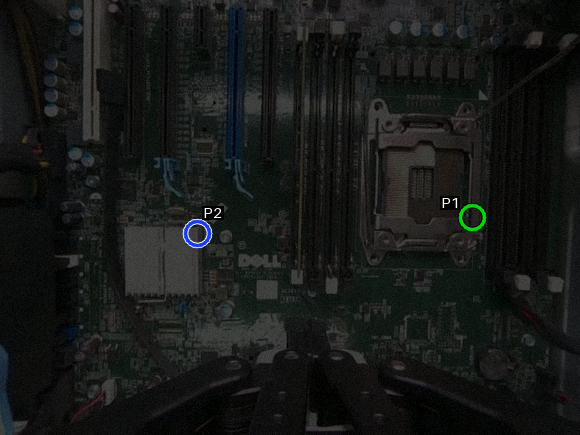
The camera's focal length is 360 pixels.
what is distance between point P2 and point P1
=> 17.2 centimetres.
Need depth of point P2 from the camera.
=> 21.4 centimetres.
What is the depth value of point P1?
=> 22.5 centimetres.
